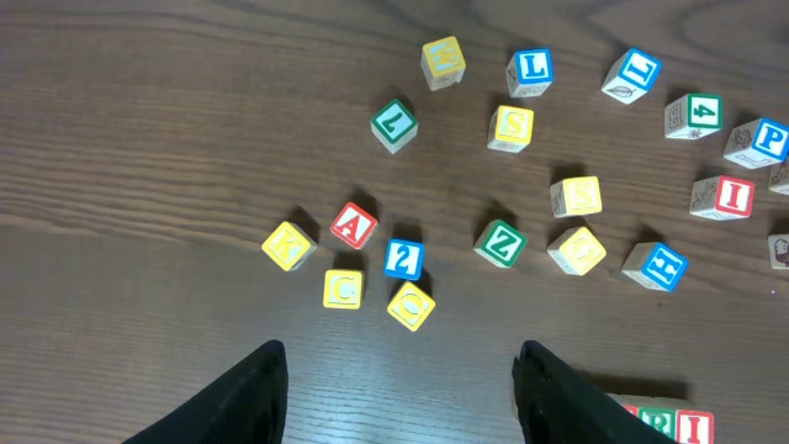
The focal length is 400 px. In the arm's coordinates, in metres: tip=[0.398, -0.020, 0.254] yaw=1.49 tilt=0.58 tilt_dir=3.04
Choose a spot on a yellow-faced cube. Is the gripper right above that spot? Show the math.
Yellow-faced cube: pixel (412, 304)
Going straight down, the gripper lands at: (390, 295)
Gap right in the image ≈ 0.017 m
Gap up in the image ≈ -0.005 m
Image right, in the arm's axes = (cos(yaw), sin(yaw)) = (cos(1.49), sin(1.49)) = (0.081, 0.997)
Image up, in the arm's axes = (-sin(yaw), cos(yaw)) = (-0.997, 0.081)
Move = gap right · image right + gap up · image up = 0.017 · (0.081, 0.997) + (-0.005) · (-0.997, 0.081) = (0.006, 0.017) m
Target = tip + move = (0.398, -0.020) + (0.006, 0.017) = (0.404, -0.003) m
Distance to move = √(0.006² + 0.017²) = 0.018 m
Lined up (within 0.02 m)? 0.018 < 0.02, so yes
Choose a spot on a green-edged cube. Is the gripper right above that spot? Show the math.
Green-edged cube: pixel (499, 246)
Going straight down, the gripper lands at: (390, 295)
Gap right in the image ≈ 0.089 m
Gap up in the image ≈ 0.043 m
Image right, in the arm's axes = (cos(yaw), sin(yaw)) = (cos(1.49), sin(1.49)) = (0.081, 0.997)
Image up, in the arm's axes = (-sin(yaw), cos(yaw)) = (-0.997, 0.081)
Move = gap right · image right + gap up · image up = 0.089 · (0.081, 0.997) + 0.043 · (-0.997, 0.081) = (-0.036, 0.092) m
Target = tip + move = (0.398, -0.020) + (-0.036, 0.092) = (0.362, 0.072) m
Distance to move = √((-0.036)² + 0.092²) = 0.099 m
Lined up (within 0.02 m)? 0.099 ≥ 0.02, so no
